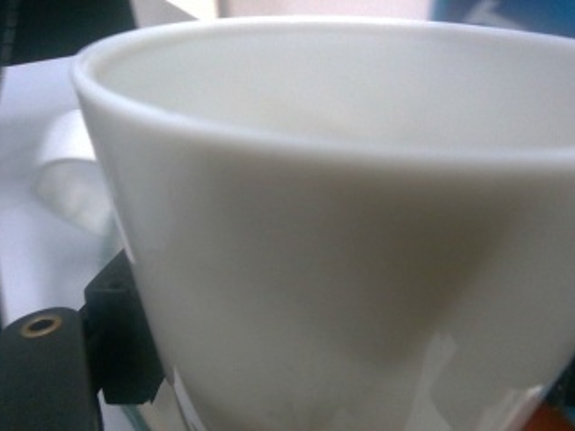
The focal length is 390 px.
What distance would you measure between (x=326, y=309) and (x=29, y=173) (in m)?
0.34

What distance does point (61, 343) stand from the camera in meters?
0.06

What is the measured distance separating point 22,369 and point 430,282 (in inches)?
2.36

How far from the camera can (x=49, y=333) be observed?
0.06 meters

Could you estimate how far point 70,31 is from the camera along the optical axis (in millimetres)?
461

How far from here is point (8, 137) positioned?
0.35m

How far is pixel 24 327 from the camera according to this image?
66 millimetres

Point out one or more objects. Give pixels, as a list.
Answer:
- cup [383,223]

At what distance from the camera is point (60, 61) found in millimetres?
448

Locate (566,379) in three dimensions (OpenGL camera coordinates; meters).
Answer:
(0.055, -0.032, -0.075)

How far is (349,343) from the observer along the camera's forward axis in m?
0.06

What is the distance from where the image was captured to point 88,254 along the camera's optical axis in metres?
0.26

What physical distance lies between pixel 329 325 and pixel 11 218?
0.30 m

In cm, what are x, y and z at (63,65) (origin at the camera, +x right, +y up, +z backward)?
(-25.2, 16.9, -44.1)
